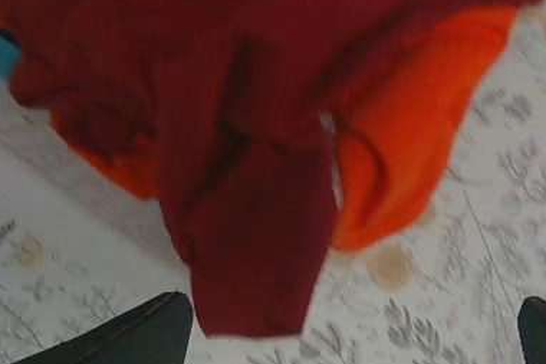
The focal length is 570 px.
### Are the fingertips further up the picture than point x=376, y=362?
yes

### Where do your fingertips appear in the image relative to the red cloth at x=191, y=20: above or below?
below

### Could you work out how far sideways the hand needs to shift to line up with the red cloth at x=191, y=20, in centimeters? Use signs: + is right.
-5.4

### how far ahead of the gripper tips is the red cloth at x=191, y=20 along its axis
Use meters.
0.095

